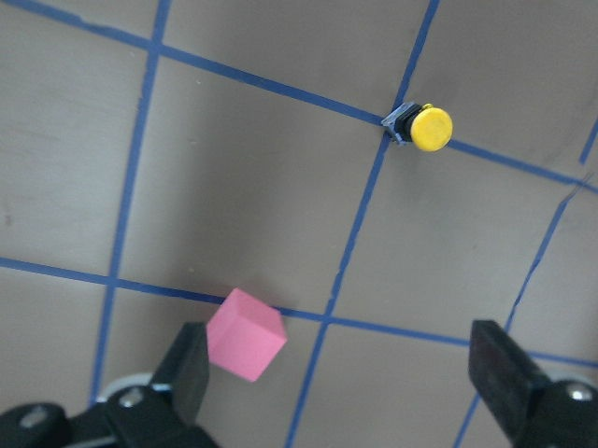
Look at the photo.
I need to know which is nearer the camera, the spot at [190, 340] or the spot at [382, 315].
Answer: the spot at [190, 340]
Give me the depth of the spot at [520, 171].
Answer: 499 millimeters
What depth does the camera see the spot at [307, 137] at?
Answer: 442 millimeters
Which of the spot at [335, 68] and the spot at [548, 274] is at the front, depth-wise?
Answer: the spot at [335, 68]
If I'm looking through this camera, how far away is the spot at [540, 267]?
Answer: 548 millimeters
